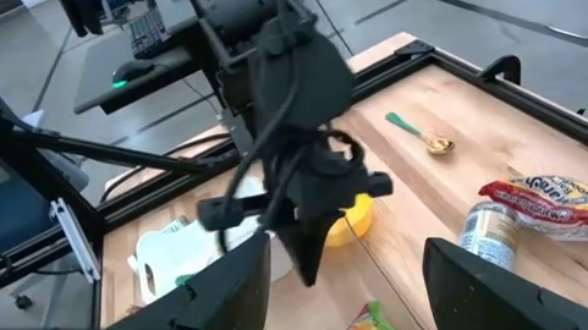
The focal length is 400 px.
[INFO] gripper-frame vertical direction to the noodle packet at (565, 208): down
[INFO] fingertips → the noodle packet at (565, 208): 384 millimeters
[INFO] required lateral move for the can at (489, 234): right
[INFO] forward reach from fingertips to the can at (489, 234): 284 millimeters
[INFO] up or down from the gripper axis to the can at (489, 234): down
